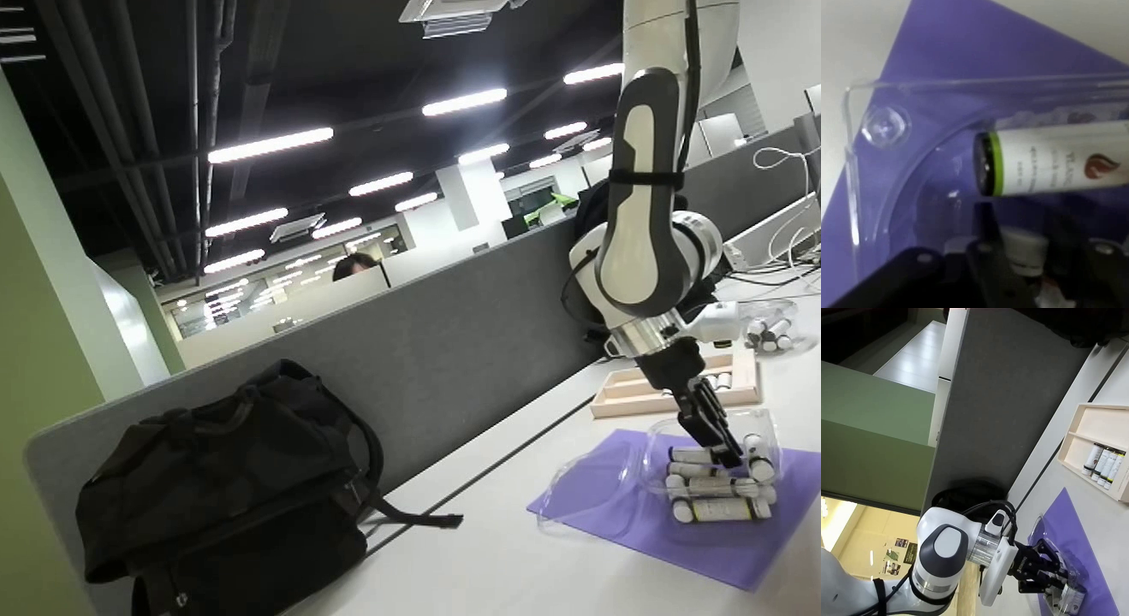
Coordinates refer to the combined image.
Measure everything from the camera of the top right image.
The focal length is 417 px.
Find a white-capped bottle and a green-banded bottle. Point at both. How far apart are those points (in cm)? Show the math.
White-capped bottle: pixel (1024, 252), depth ≈ 14.7 cm
Green-banded bottle: pixel (1069, 159), depth ≈ 14.6 cm
Difference in the image plane ≈ 3.6 cm
Depth difference = 14.7 - 14.6 = 0.1 cm
Distance = √(difference in the image plane² + depth difference²) = √(3.6² + 0.1²) = 3.6 cm
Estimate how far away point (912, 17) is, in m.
0.182
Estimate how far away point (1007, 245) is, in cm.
14.9
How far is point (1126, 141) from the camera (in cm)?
14.9
